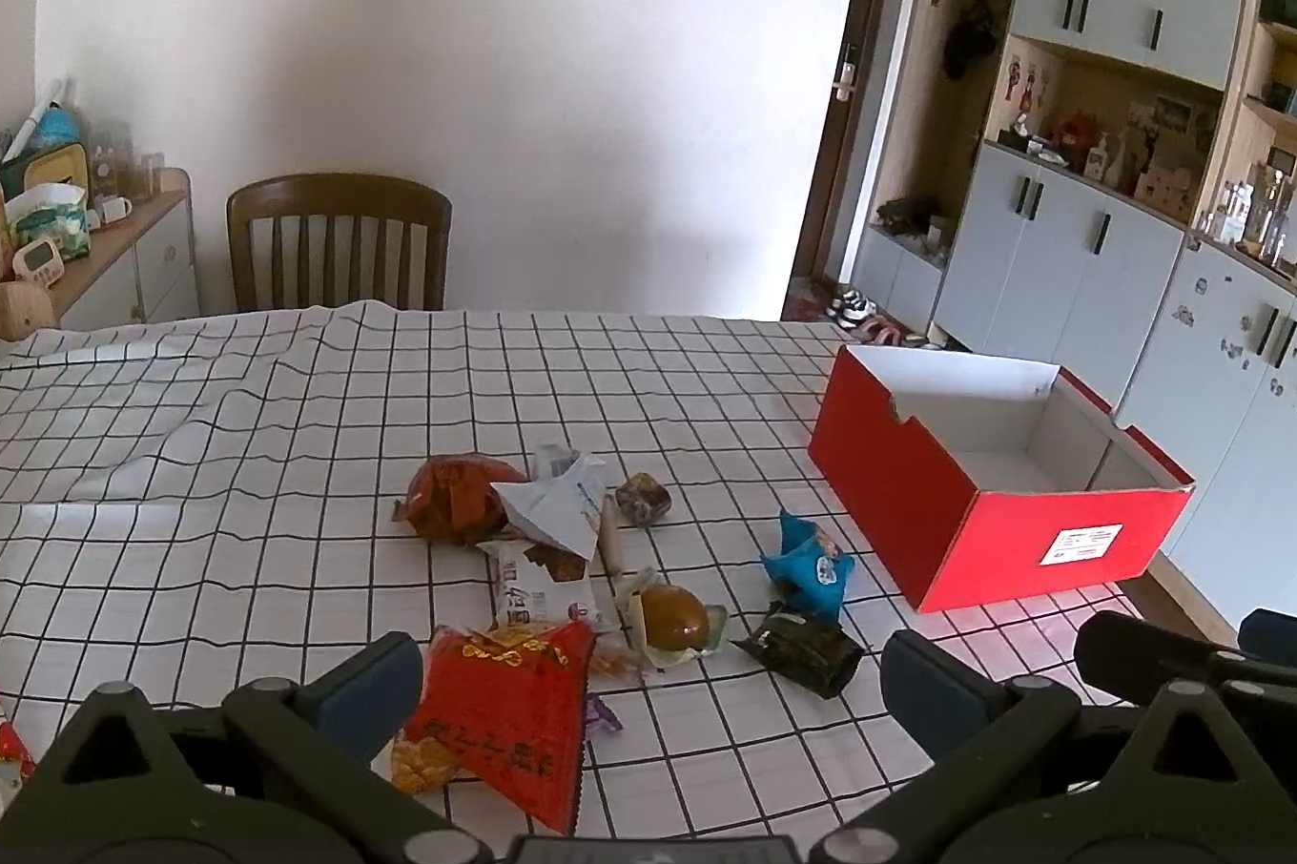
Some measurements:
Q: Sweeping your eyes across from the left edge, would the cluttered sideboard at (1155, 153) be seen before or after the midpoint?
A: after
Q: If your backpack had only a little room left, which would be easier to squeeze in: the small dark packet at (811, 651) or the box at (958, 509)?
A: the small dark packet
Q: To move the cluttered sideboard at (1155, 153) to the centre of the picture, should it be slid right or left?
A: left
